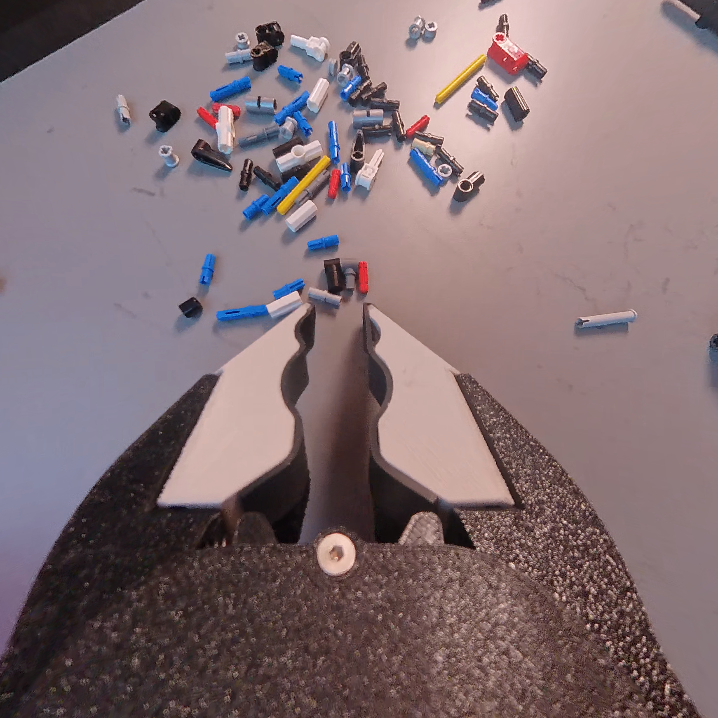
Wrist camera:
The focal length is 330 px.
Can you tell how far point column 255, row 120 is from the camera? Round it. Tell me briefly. The camera sees point column 255, row 120 at a depth of 18 centimeters.
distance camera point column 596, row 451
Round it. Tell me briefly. From the viewpoint of this photo, point column 596, row 451 is 15 centimeters away.
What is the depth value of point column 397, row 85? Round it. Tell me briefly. Along the camera's viewing axis, point column 397, row 85 is 18 centimeters out.
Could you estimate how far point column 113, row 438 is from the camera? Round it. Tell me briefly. In this image, the depth of point column 113, row 438 is roughly 15 centimeters.
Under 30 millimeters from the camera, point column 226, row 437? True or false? False.
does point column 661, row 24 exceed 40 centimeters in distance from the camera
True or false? False.
